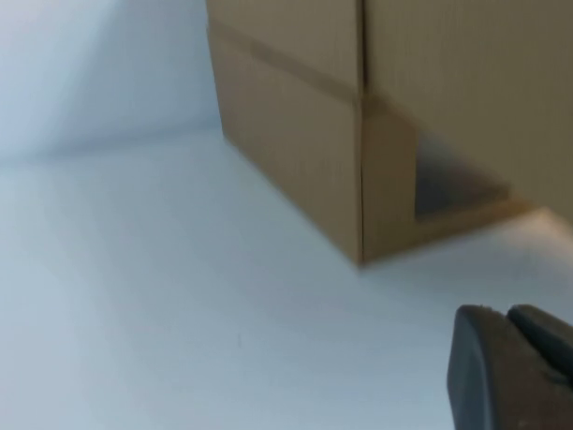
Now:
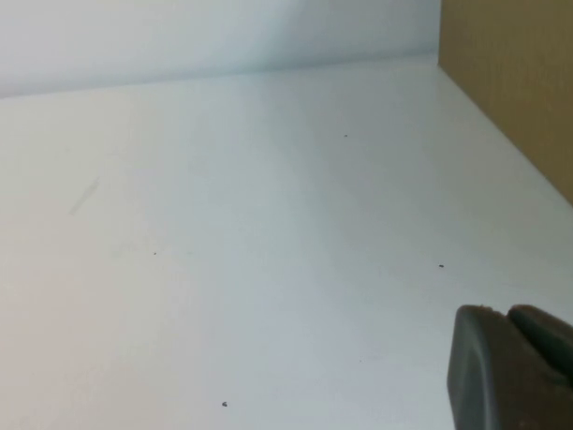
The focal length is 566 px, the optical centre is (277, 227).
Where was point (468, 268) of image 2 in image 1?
[252, 330]
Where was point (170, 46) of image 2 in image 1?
out of view
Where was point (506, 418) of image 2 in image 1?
on the gripper
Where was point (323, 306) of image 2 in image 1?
[110, 407]
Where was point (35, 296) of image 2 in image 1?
out of view
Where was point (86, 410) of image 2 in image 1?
out of view
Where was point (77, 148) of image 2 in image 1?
out of view
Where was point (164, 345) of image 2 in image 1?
out of view
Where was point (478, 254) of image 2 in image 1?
[260, 313]
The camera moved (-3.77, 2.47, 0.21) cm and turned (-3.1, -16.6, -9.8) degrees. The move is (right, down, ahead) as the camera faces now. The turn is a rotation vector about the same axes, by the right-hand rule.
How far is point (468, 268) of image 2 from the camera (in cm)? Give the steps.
In image 1: (252, 330)
Lens distortion: small
Corrected for the turn = (252, 330) rotated by (3.1, 16.6, 9.8) degrees = (402, 309)
Disparity in x = 402 - 468 = -66 px
Pixels from centre = 402 - 277 = 125 px
Depth = (focal length * move right - pixels from centre * move ahead) / disparity = (566 * (-3.77) - 125 * 0.21) / (-66) = (-2133.82 - 26.25) / (-66) = -2160.07 / (-66) = 32.7 cm
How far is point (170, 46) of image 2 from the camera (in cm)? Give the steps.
In image 1: out of view, so can't triangulate
Estimated depth ≈ 60.1 cm
